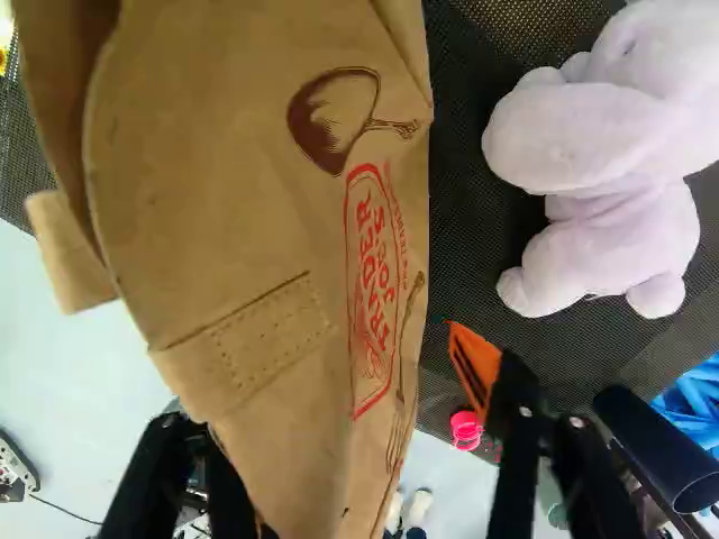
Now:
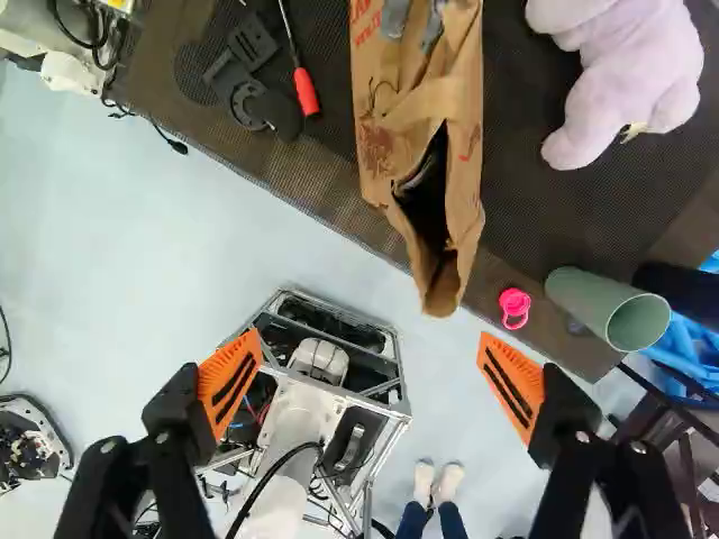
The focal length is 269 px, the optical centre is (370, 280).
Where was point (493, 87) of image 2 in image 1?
[443, 214]
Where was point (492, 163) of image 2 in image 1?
[442, 291]
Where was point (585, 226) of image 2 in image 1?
[544, 352]
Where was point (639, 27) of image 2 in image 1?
[617, 207]
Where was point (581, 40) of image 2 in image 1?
[544, 192]
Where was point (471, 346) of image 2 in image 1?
hidden
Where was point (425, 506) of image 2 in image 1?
[393, 530]
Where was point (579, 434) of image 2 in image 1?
on the gripper
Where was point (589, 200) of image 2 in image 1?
[549, 328]
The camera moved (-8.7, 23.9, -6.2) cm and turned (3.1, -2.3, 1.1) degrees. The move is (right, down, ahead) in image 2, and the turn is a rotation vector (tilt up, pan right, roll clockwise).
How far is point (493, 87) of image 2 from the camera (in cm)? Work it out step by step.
In image 1: (443, 214)
Lens distortion: small
Corrected for the turn = (443, 214) rotated by (-3.1, 2.3, -1.1) degrees = (453, 227)
Parallax in y = 227 - 87 = 140 px
Pixels from centre = 227 - 280 = -53 px
Depth = (focal length * move down - pixels from centre * move ahead) / parallax = (269 * 23.9 - (-53) * (-6.2)) / 140 = (6429.1 - 328.6) / 140 = 6100.5 / 140 = 43.6 cm
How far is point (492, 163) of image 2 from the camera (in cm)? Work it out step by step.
In image 1: (442, 291)
Lens distortion: small
Corrected for the turn = (442, 291) rotated by (-3.1, 2.3, -1.1) degrees = (454, 304)
Parallax in y = 304 - 163 = 141 px
Pixels from centre = 304 - 280 = 24 px
Depth = (focal length * move down - pixels from centre * move ahead) / parallax = (269 * 23.9 - 24 * (-6.2)) / 141 = (6429.1 - (-148.8)) / 141 = 6577.9 / 141 = 46.7 cm
